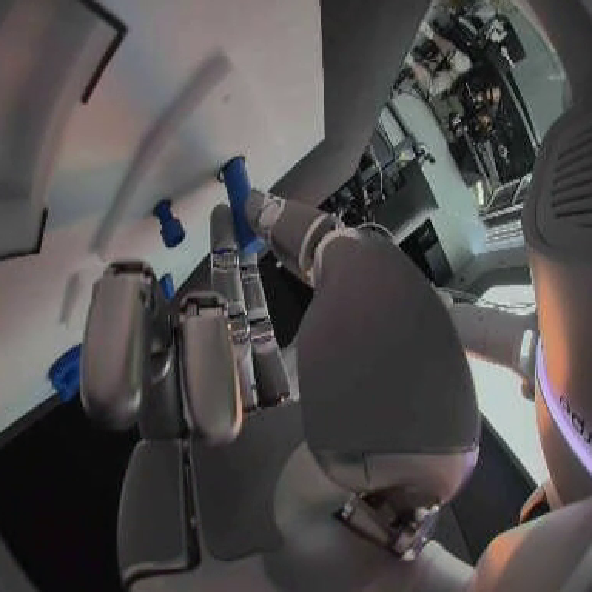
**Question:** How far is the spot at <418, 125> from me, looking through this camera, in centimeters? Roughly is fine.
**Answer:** 214 cm

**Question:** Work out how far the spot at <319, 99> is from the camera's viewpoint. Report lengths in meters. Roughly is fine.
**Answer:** 0.13 m

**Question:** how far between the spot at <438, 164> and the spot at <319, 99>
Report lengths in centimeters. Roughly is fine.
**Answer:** 315 cm

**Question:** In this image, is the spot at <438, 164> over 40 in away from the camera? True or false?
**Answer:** true

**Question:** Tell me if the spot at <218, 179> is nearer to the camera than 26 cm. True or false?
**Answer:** true

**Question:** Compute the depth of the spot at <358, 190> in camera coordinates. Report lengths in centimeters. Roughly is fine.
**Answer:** 72 cm

